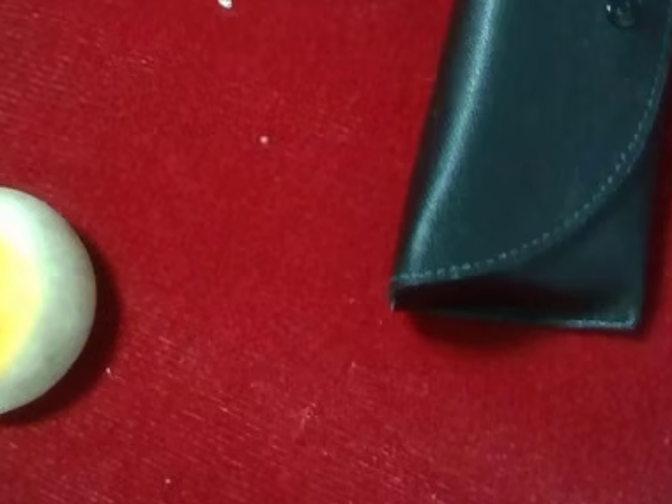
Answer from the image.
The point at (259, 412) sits 13 inches from the camera.
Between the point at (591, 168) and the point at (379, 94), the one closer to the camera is the point at (591, 168).
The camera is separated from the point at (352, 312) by 13 inches.
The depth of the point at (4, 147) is 14 inches.
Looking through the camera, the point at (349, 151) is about 13 inches away.
